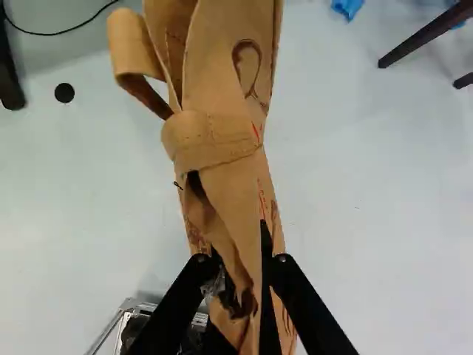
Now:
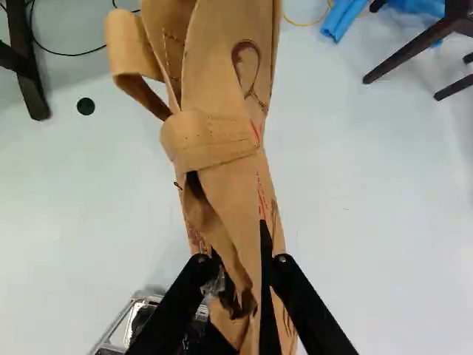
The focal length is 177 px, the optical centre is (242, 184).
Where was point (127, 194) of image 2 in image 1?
[113, 193]
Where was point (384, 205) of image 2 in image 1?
[397, 203]
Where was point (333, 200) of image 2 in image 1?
[342, 198]
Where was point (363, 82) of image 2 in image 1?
[378, 66]
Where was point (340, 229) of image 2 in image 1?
[349, 230]
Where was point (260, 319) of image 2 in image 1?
on the gripper
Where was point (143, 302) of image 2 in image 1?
[133, 312]
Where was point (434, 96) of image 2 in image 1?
[454, 84]
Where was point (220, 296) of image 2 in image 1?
on the gripper
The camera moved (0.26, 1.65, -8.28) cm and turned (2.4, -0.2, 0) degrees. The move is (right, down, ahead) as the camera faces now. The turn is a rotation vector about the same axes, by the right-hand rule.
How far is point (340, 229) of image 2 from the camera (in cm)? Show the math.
Match in image 1: (349, 230)
Lens distortion: small
With the camera's turn undone = (349, 230) rotated by (-2.4, 0.2, 0) degrees = (351, 238)
Shift in x = 351 − 340 = 11 px
Pixels from centre = 351 − 242 = 109 px
Depth = (focal length × move right − pixels from centre × move ahead) / shift = (177 × 0.26 − 109 × (-8.28)) / 11 = (46.02 − (-902.52)) / 11 = 948.54 / 11 = 86.2 cm
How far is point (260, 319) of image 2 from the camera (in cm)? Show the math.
Match in image 1: it moves with the camera, so can't triangulate
Depth ≈ 8.8 cm
